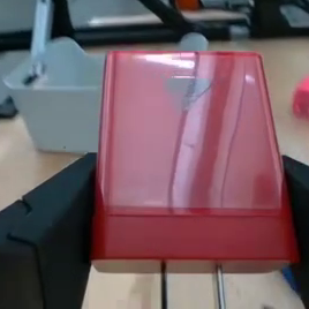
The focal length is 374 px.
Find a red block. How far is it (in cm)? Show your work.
Pixel: (190, 141)
Opposite edges: (194, 52), (194, 261)
Span in pixels = 261 - 52 = 209 px
Physical span ≈ 5.4 cm
Depth = focal length * physical span / span in pixels = 374 * 5.4 / 209 = 9.7 cm
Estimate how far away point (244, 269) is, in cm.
9.0
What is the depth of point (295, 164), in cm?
9.3
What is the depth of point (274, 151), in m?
0.092
